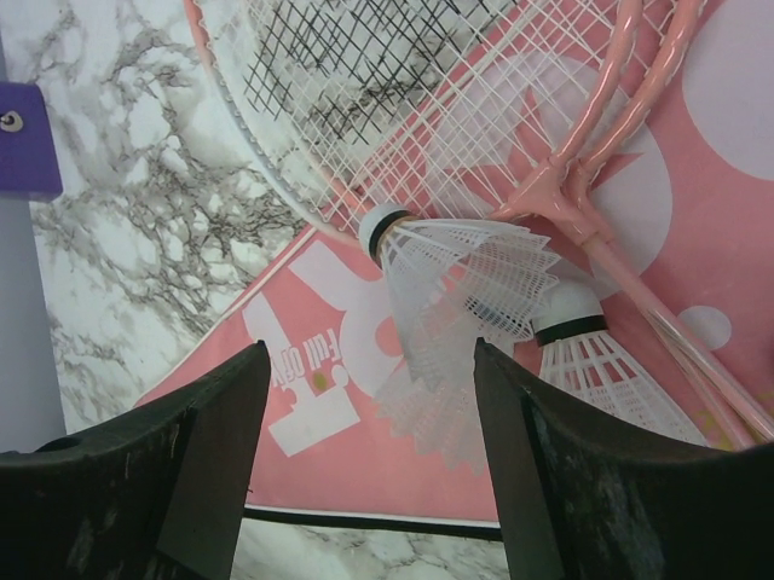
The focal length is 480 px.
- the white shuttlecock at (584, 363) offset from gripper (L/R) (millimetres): right 74
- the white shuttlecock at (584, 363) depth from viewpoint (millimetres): 166
